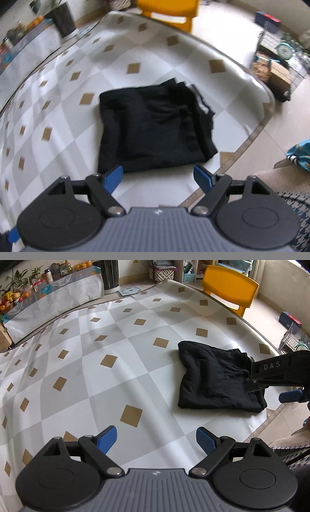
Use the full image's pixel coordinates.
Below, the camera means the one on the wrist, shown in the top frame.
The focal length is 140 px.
How wide does the folded black garment located at (152, 127) measure? -> The estimated width of the folded black garment located at (152, 127) is 244 mm.
How far is it from the folded black garment located at (152, 127) over to the yellow chair located at (168, 9)? -> Straight-line distance, the folded black garment located at (152, 127) to the yellow chair located at (168, 9): 505 mm.
